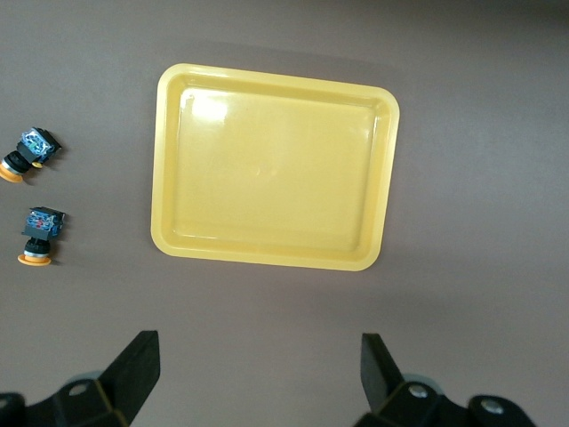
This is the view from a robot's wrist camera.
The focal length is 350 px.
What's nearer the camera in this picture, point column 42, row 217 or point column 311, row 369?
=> point column 42, row 217
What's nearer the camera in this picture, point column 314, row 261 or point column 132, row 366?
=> point column 132, row 366
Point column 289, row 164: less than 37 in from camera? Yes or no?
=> yes
